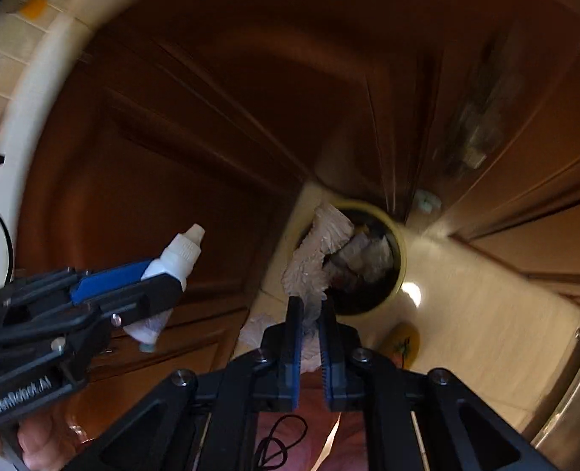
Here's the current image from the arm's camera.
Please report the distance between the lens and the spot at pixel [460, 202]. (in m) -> 0.241
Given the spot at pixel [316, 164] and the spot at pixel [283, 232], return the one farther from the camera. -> spot at pixel [283, 232]
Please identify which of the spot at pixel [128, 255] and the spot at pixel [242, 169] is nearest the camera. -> spot at pixel [128, 255]
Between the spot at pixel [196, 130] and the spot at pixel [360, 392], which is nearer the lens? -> spot at pixel [360, 392]
